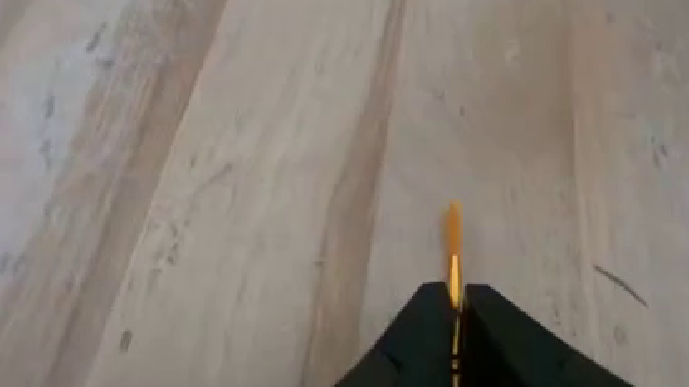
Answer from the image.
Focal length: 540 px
The estimated depth of the paintbrush at (452, 266) from the camera is 112mm.
The vector from pixel (73, 356) to the paintbrush at (452, 266) has a length of 74mm.
The real-world distance between pixel (200, 195) and pixel (97, 286) is approximately 26mm.
Looking through the camera, pixel (442, 168) is about 125mm away.
